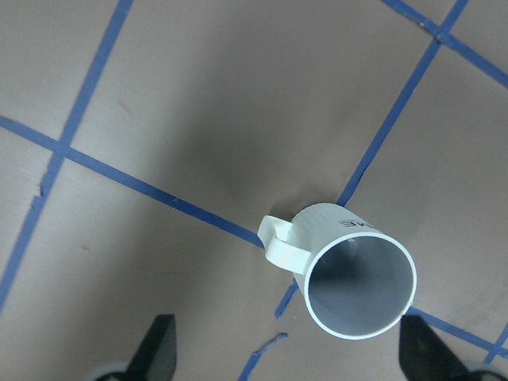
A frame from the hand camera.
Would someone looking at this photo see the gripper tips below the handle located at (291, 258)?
yes
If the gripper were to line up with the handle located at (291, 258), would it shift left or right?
right
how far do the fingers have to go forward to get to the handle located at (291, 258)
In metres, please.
0.104
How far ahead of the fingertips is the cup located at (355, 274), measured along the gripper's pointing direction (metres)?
0.168
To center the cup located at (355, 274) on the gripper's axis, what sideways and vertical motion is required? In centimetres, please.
right 7.5; down 3.5
